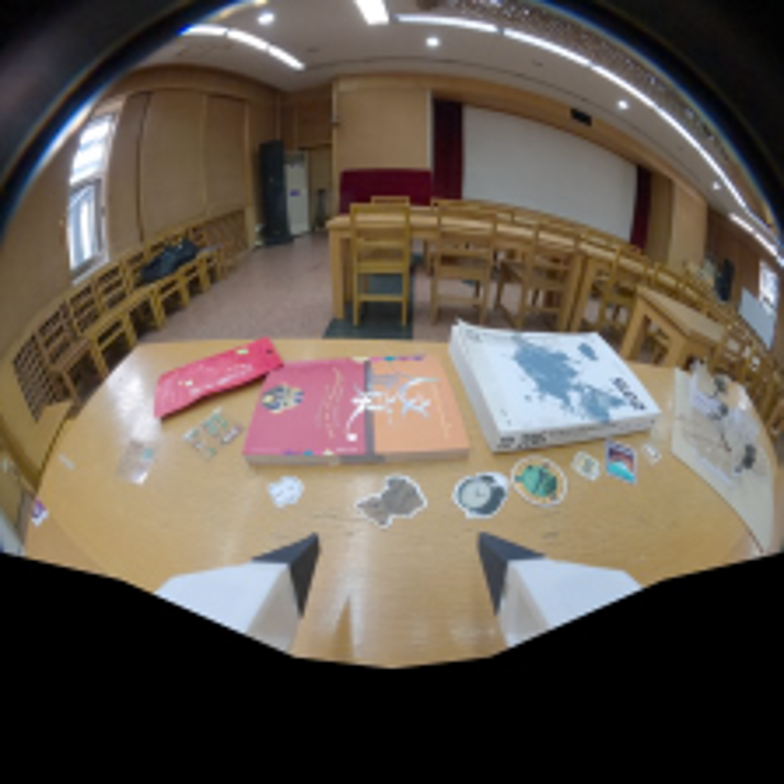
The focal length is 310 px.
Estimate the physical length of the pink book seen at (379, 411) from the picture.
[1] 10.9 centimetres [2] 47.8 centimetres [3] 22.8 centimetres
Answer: [3] 22.8 centimetres
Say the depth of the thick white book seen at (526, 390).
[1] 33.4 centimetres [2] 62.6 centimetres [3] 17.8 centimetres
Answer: [1] 33.4 centimetres
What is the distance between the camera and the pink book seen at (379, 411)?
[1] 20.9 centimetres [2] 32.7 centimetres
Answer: [2] 32.7 centimetres
